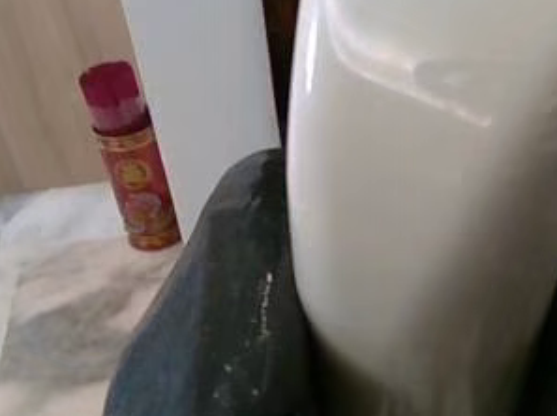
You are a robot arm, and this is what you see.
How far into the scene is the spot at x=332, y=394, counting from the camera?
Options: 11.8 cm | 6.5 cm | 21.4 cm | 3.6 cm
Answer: 6.5 cm
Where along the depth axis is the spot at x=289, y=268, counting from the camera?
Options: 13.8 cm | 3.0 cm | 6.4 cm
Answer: 6.4 cm
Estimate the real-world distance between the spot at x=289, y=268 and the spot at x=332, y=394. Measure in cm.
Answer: 1.1 cm
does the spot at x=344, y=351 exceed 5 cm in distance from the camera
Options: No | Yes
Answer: Yes
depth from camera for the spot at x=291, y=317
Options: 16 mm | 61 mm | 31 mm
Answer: 61 mm
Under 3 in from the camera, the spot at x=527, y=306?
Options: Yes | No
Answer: Yes
